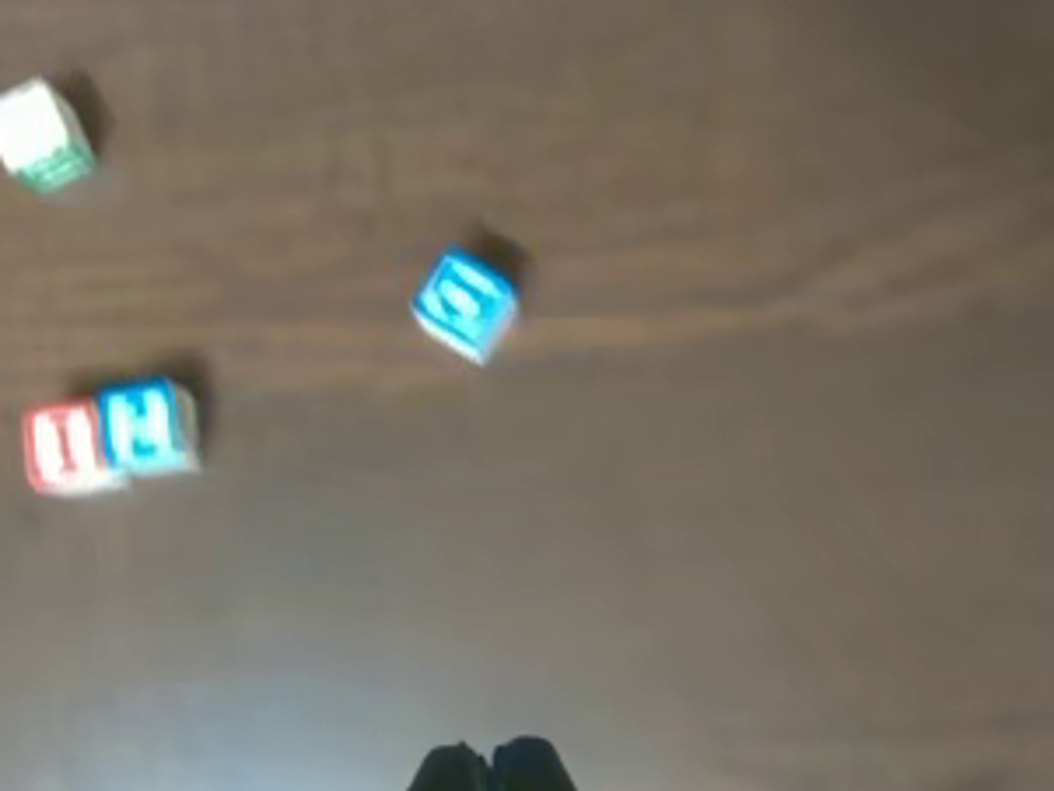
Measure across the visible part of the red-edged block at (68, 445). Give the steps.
Actual size ≈ 3.7 cm
Opposite edges: (60, 405), (78, 495)
Size in pixels = √((78 − 60)² + (495 − 405)²) = 92 px
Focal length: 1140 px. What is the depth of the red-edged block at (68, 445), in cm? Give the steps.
Distance from the camera = focal length × actual size ÷ size in pixels = 1140 × 3.7 ÷ 92 = 45.8 cm
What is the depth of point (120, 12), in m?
0.520
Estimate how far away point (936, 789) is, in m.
0.434
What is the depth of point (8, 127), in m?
0.484
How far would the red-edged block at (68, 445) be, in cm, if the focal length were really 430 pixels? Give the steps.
Distance from the camera = focal length × actual size ÷ size in pixels = 430 × 3.7 ÷ 92 = 17.3 cm
